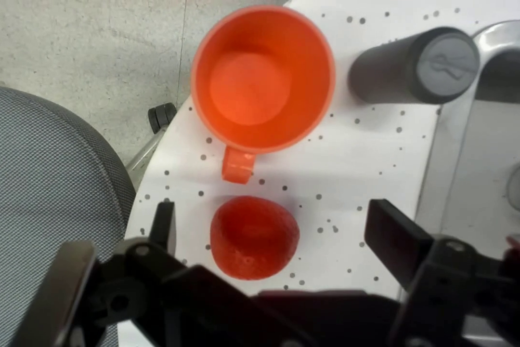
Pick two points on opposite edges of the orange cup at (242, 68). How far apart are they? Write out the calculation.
Physical size ≈ 5.7 cm
Edge pixels: (212, 29), (299, 140)
Apparent size = sqrt((299 - 212)^2 + (140 - 29)^2) = 141 px
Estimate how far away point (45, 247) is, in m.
0.294
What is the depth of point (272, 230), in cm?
16.3
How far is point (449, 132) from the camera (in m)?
0.186
